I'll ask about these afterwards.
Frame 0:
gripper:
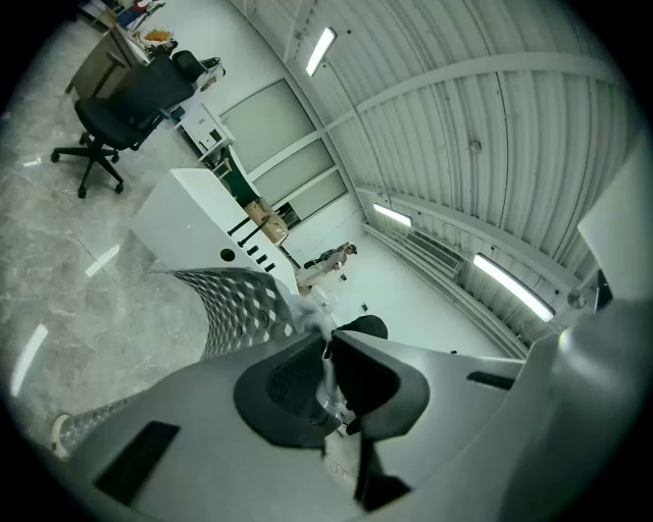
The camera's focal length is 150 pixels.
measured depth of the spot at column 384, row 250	4.2 meters.
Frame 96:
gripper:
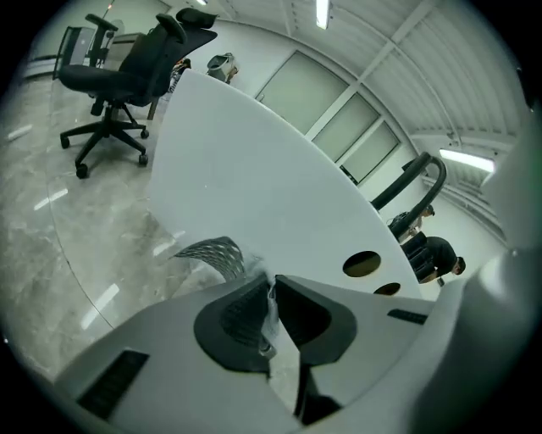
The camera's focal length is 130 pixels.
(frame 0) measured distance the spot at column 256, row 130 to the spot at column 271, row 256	3.3 meters.
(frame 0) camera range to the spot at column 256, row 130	2.8 meters.
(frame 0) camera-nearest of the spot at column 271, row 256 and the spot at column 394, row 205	The spot at column 271, row 256.
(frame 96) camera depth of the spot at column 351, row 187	0.2 meters.
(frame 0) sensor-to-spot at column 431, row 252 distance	2.6 meters.
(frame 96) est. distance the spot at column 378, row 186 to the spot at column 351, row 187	3.7 meters.
